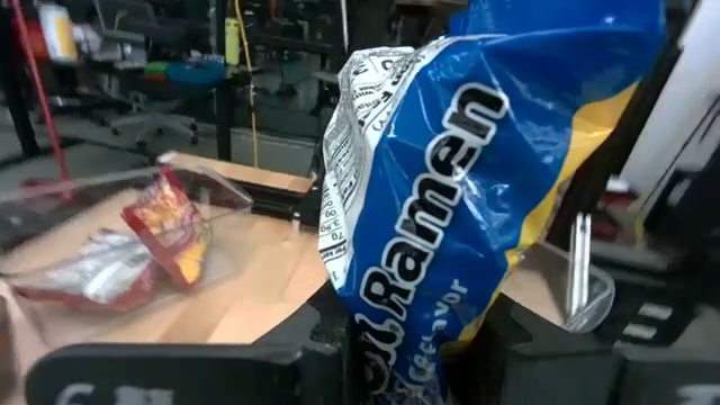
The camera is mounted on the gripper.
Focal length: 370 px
Which of the point at (366,115) and the point at (149,303) is at the front, depth-wise?
a: the point at (366,115)
b: the point at (149,303)
Answer:
a
Camera distance of the point at (224,68)?
a: 207.5 centimetres
b: 444.9 centimetres
Answer:
a
Quick check: how far is the point at (212,316) from the point at (159,118)?
a: 192.6 centimetres
b: 327.6 centimetres
Answer:
b
Find the depth of the point at (159,118).
a: 142.9 centimetres
b: 313.8 centimetres
c: 689.4 centimetres
d: 1514.3 centimetres
Answer:
b
Estimate the camera's range to the point at (165,339).
a: 19.2 centimetres
b: 38.2 centimetres
Answer:
b
Let me know the depth of the point at (212,316).
a: 64.2 centimetres
b: 98.4 centimetres
c: 151.0 centimetres
d: 41.9 centimetres
Answer:
d
From the camera, how far is the point at (55,88)?
a: 289.0 centimetres
b: 598.3 centimetres
Answer:
a
How far would I have to move to get from the point at (224,68) to the point at (55,88) in a straight line?
a: 377.4 centimetres
b: 186.7 centimetres
Answer:
b
